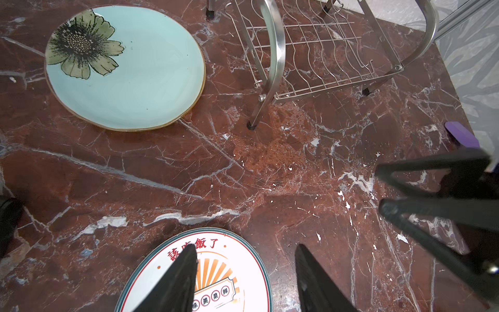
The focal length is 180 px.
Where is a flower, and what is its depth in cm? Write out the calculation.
Location: (80, 46)
Opposite edges: (63, 71), (110, 25)
Size in pixels = √((110 - 63)² + (71 - 25)²) = 66 px
Physical size ≈ 9.6 cm
Depth = focal length × physical size / size in pixels = 180 × 9.6 / 66 = 26.2 cm
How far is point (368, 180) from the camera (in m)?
0.353
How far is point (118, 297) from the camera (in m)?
0.203
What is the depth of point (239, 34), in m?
0.355
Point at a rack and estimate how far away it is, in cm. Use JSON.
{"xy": [319, 31], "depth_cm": 43.1}
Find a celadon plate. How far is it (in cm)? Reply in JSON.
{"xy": [125, 69], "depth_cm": 26.3}
